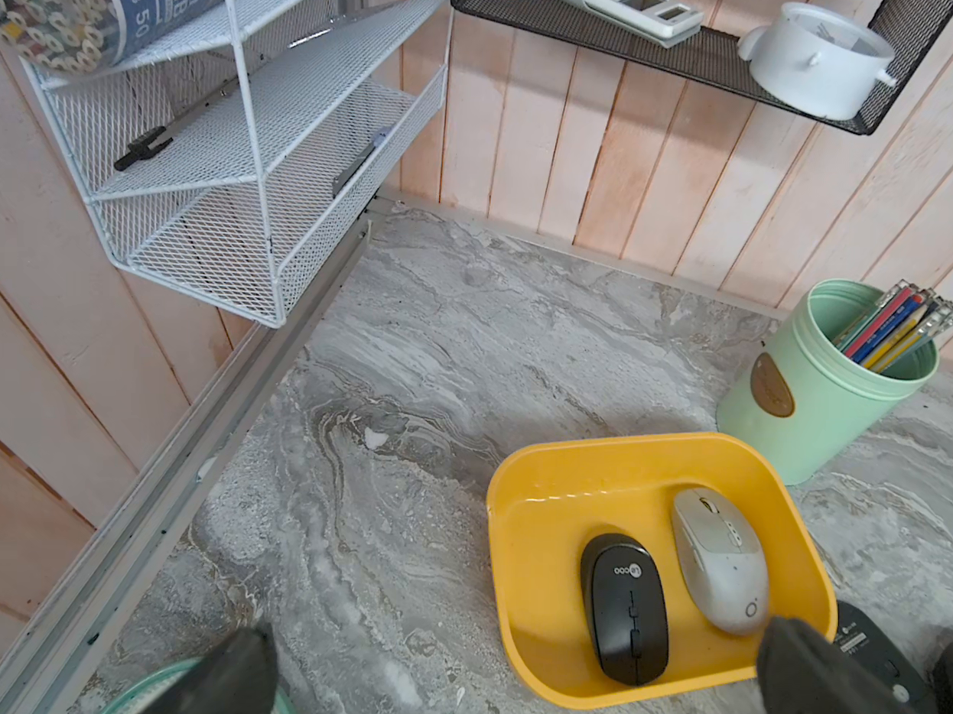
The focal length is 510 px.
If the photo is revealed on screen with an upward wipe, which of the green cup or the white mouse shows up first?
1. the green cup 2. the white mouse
2
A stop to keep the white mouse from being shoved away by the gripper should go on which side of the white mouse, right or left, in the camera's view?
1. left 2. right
2
